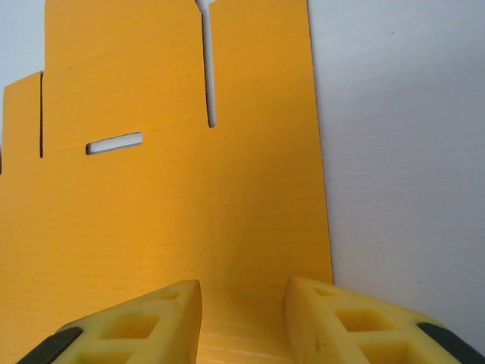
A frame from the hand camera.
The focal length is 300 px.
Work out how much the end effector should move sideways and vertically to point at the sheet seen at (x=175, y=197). 2.8 centimeters left, then 1.7 centimeters up
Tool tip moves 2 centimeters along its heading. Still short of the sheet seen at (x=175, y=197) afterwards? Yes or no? yes
